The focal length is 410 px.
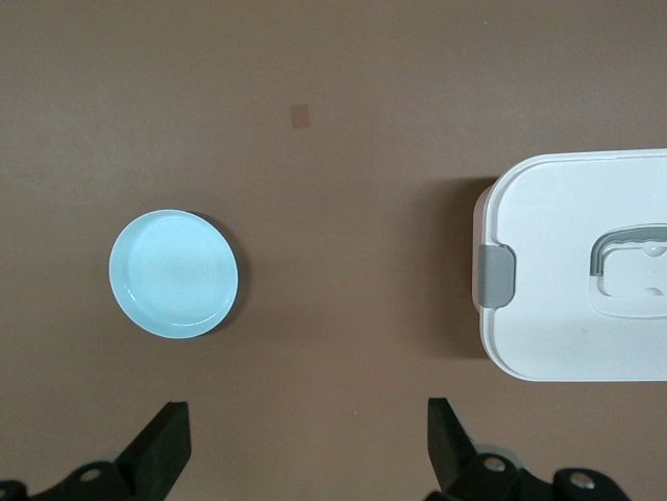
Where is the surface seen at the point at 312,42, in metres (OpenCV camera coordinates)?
(-0.032, -0.277, 0.524)

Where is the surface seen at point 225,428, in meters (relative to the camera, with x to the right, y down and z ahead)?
(-0.172, 0.267, 0.620)

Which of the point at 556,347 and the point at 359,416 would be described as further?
the point at 359,416

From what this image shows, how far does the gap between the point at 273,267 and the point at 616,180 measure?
41.5 cm

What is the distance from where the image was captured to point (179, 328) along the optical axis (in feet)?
1.930

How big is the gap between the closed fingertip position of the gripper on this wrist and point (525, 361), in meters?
0.331

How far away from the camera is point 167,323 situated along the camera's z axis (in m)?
0.592

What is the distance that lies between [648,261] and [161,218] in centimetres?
58.4

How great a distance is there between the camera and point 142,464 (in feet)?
0.375

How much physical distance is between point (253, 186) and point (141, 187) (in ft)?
0.530

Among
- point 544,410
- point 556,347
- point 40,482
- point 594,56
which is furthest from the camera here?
point 40,482

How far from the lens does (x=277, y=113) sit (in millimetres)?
540

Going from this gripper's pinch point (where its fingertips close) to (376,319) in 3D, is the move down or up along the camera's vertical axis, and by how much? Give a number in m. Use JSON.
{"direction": "down", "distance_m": 0.030}

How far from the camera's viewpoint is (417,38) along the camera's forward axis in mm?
516

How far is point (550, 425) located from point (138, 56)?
78.0cm

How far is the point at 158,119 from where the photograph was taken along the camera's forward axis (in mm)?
550

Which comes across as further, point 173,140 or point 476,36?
point 173,140

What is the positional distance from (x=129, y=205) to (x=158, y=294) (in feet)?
0.442

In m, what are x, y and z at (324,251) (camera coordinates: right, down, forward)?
(-0.017, -0.006, 0.567)

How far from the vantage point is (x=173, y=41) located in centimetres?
53.3

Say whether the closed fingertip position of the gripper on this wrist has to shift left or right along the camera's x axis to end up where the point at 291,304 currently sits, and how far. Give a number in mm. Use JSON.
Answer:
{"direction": "left", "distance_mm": 55}

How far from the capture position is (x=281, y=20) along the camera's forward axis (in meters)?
0.522

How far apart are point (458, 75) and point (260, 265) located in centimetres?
36.7

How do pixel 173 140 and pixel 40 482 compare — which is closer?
pixel 173 140

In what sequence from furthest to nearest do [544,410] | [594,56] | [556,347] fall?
[544,410] → [594,56] → [556,347]

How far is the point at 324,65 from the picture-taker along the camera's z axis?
52.7cm

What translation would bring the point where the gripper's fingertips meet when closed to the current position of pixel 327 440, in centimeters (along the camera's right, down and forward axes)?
(-0.3, 22.1, 44.9)
